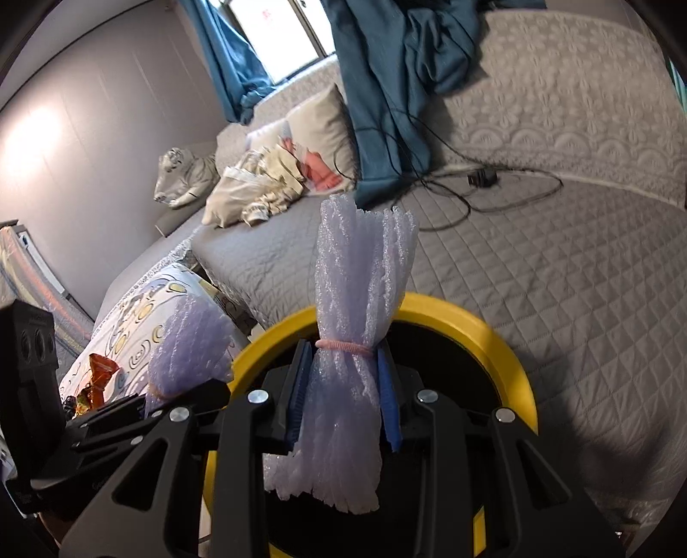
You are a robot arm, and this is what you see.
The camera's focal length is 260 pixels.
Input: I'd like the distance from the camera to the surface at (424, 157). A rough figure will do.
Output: ~68 cm
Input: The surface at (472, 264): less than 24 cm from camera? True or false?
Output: False
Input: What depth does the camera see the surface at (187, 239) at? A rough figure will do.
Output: ~134 cm
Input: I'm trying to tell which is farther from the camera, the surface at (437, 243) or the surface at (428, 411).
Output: The surface at (437, 243)
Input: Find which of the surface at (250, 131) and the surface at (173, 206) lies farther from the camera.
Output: The surface at (173, 206)
